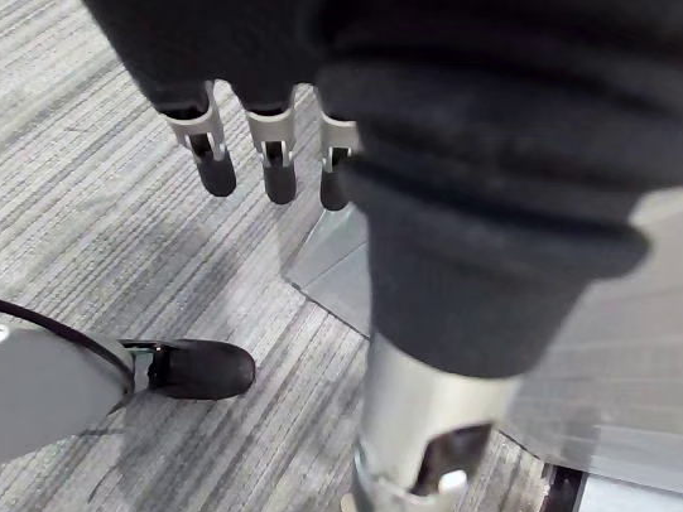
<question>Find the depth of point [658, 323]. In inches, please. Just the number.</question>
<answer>8.0</answer>
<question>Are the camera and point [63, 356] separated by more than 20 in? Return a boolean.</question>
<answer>false</answer>
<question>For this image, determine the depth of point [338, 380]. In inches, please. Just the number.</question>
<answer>20.0</answer>
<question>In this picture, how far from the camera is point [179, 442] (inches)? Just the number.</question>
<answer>16.9</answer>
